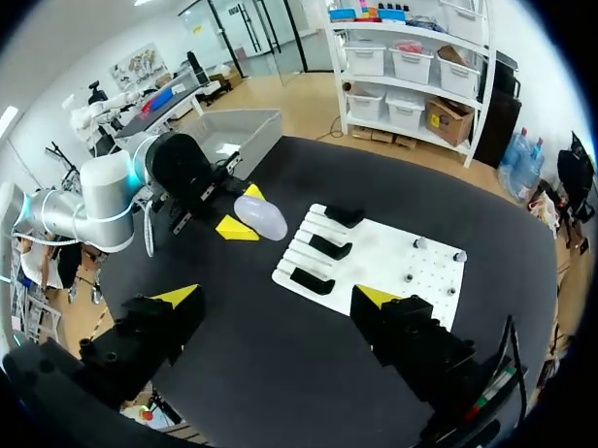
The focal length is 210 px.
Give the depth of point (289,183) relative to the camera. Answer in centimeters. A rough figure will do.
43
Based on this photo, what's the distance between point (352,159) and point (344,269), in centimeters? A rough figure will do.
25
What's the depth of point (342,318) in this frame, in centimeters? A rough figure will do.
27
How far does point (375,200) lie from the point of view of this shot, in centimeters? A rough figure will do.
36
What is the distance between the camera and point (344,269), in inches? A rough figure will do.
12
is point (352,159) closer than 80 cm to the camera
yes
